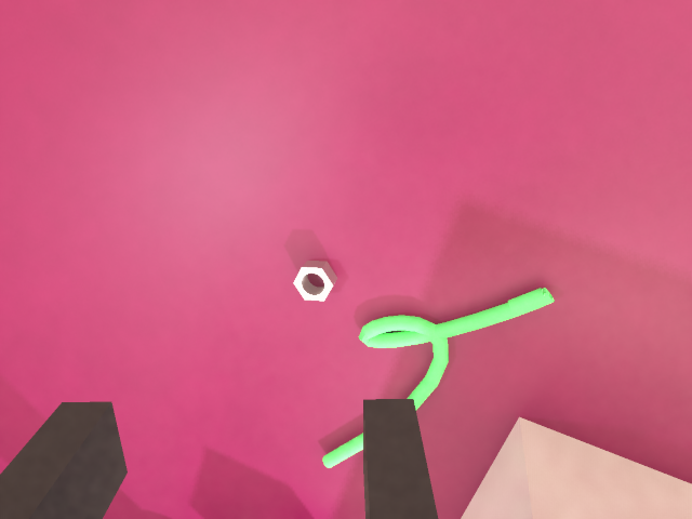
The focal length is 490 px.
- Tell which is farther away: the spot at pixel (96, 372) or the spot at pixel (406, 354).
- the spot at pixel (96, 372)
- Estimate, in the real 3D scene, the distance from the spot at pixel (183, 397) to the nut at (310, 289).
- approximately 110mm
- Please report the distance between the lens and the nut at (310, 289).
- approximately 222mm
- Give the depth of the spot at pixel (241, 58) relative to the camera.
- approximately 196mm
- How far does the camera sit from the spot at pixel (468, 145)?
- approximately 187mm
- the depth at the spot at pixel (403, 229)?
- approximately 206mm
